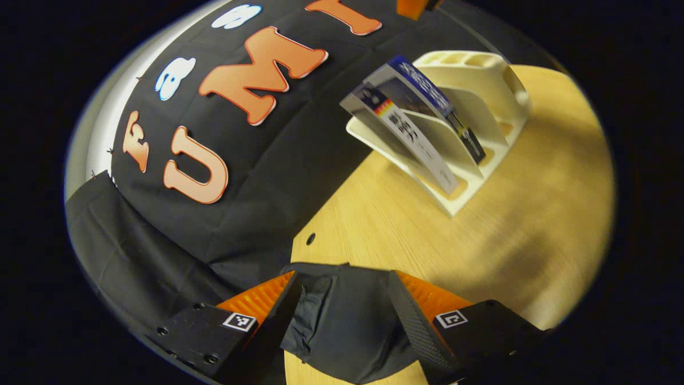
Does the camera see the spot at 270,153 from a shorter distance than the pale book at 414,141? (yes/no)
no
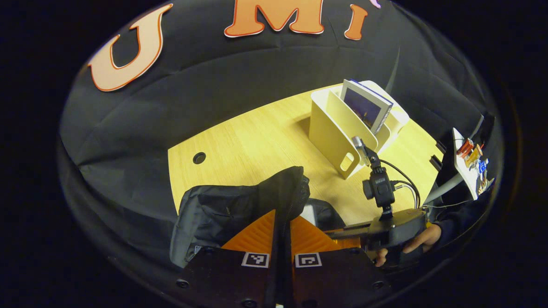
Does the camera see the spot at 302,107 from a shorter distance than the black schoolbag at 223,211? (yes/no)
no
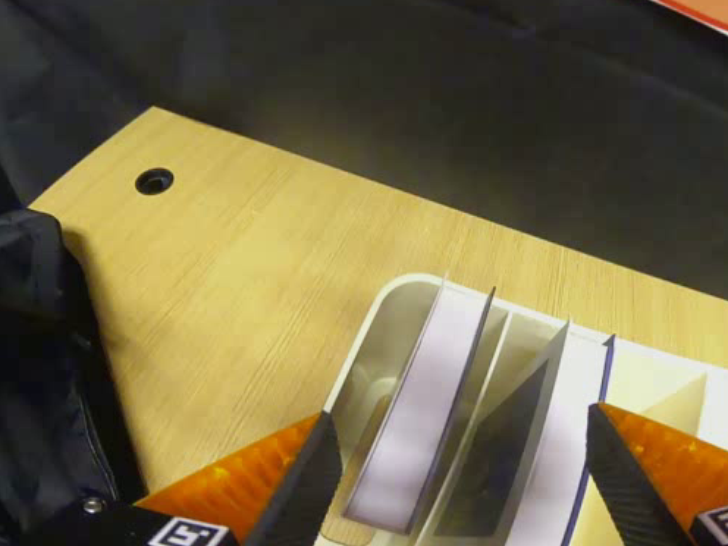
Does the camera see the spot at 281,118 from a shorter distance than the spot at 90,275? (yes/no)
no
